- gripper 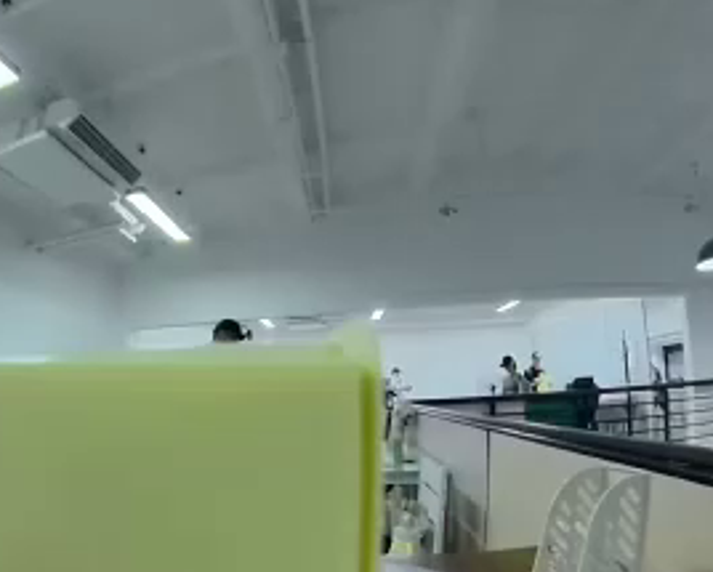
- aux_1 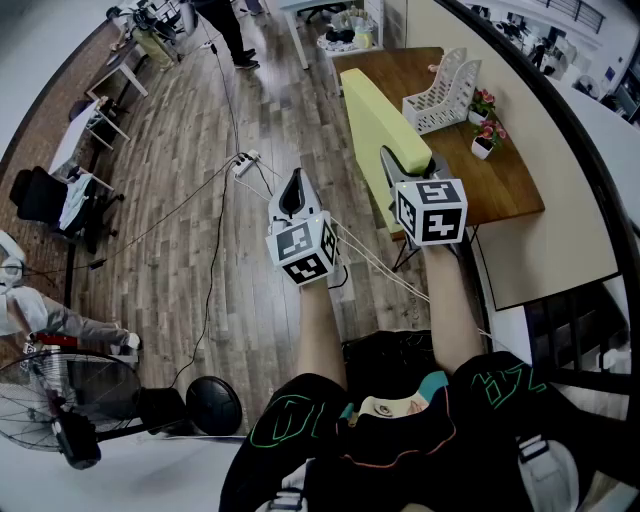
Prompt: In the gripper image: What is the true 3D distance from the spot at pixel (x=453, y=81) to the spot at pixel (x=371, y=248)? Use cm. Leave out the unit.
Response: 223

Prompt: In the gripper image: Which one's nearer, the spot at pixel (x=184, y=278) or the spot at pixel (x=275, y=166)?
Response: spot at pixel (x=275, y=166)

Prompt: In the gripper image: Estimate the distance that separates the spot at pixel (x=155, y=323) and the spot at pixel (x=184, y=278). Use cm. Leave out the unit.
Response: 75

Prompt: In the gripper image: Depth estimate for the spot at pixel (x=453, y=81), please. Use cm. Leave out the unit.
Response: 332

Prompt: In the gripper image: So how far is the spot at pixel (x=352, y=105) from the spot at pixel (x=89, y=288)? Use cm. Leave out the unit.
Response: 369

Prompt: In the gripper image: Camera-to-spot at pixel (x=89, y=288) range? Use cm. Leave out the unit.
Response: 426

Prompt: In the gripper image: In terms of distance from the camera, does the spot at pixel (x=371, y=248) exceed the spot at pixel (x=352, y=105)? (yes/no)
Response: Yes.

